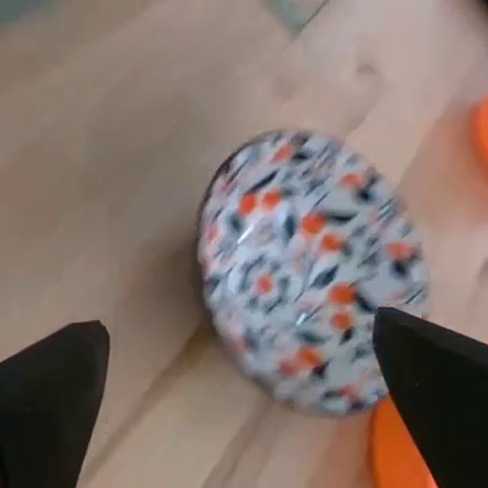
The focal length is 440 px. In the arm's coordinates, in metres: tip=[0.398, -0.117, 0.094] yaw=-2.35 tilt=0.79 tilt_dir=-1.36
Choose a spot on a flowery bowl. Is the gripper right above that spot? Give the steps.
Flowery bowl: at (309, 252)
Where the gripper would land: (106, 349)
Error right in the image ≈ 0.074 m
Error up in the image ≈ 0.041 m
Image right, in the arm's axes = (cos(yaw), sin(yaw)) = (cos(-2.35), sin(-2.35)) = (-0.703, -0.711)
Image up, in the arm's axes = (-sin(yaw), cos(yaw)) = (0.711, -0.703)
Move = error right × image right + error up × image up = 0.074 × (-0.703, -0.711) + 0.041 × (0.711, -0.703) = (-0.023, -0.081) m
New position = tip + move = (0.398, -0.117) + (-0.023, -0.081) = (0.375, -0.198) m
Distance to move = √((-0.023)² + (-0.081)²) = 0.084 m
Lined up (within 0.02 m)? 0.084 ≥ 0.02, so no
